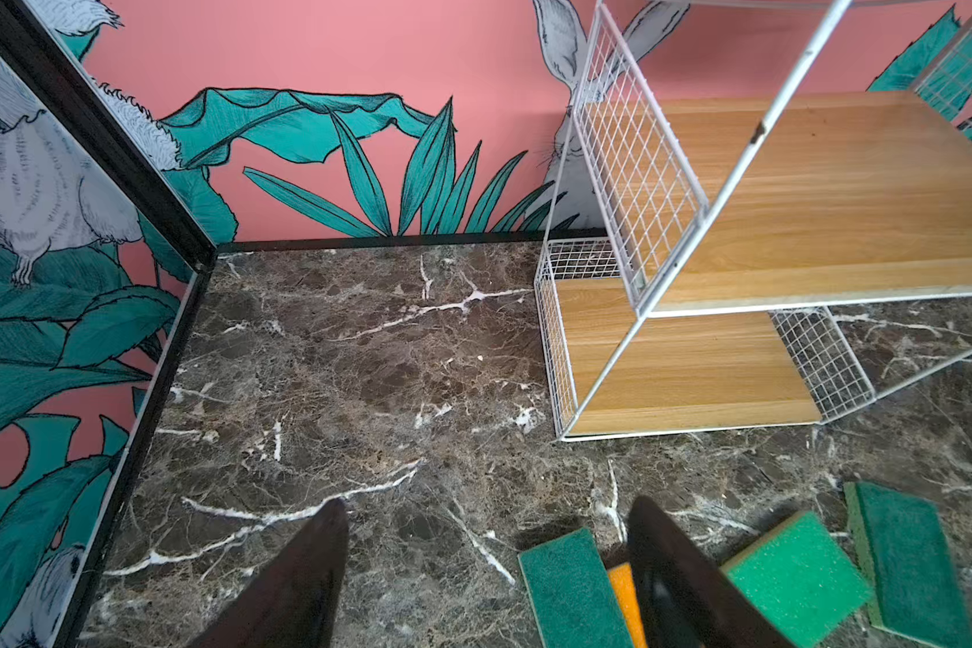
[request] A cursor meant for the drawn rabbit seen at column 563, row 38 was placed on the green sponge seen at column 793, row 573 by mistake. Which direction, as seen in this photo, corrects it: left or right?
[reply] left
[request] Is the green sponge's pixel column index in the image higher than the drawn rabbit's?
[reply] yes
